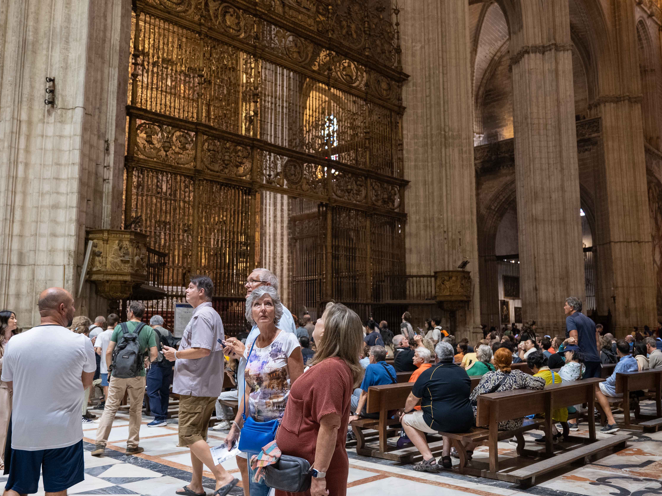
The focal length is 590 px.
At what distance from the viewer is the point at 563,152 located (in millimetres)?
21327

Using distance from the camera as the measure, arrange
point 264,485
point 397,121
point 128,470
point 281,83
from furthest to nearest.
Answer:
point 397,121
point 281,83
point 128,470
point 264,485

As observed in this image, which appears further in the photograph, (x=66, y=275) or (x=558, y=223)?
(x=558, y=223)

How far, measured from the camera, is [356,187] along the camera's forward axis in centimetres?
1599

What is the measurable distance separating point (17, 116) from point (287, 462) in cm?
851

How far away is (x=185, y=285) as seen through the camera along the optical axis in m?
11.4

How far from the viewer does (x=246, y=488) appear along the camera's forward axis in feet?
11.7

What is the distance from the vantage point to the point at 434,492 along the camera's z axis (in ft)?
15.4

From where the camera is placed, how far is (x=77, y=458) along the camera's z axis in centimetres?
300

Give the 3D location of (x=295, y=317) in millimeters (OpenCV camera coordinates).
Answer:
(-799, 1564, 13232)

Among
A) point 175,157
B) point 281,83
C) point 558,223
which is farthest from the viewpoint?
point 558,223

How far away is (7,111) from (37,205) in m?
1.56

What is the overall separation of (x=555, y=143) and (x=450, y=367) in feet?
59.0

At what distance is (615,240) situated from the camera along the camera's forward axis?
2533 cm

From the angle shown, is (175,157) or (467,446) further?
(175,157)

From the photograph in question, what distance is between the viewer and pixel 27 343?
2921mm

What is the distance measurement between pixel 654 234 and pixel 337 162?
64.6 ft

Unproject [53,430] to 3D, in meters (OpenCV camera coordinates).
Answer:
(-1.39, 0.91, 2.90)

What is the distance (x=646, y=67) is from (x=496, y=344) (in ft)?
91.1

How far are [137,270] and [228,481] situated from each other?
582 cm

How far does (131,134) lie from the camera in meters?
11.1

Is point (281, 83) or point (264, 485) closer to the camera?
point (264, 485)

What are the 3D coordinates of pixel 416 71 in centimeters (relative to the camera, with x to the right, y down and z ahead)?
(258, -532, 1781)
